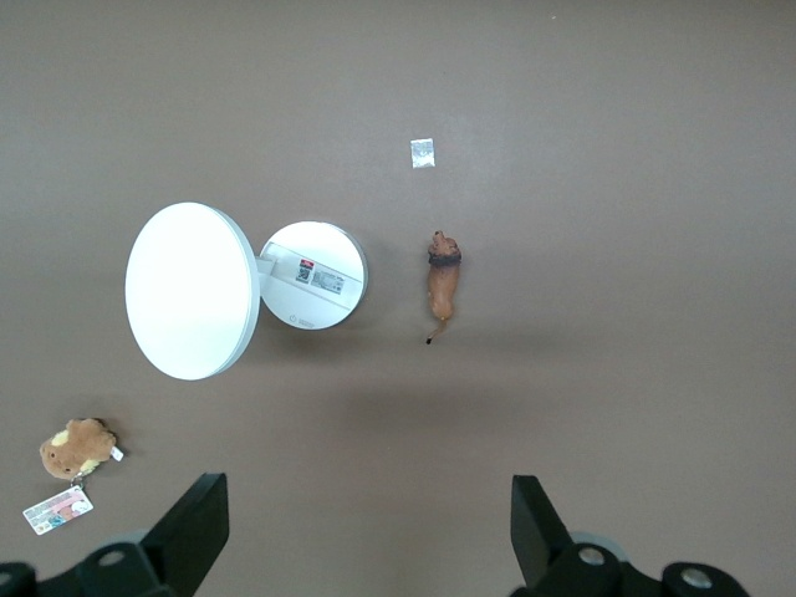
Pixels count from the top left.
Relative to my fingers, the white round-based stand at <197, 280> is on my left.
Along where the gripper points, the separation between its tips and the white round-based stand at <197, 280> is 0.158 m.
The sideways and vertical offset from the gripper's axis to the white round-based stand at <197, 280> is 0.125 m left and 0.064 m up.
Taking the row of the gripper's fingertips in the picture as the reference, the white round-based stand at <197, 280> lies above it.
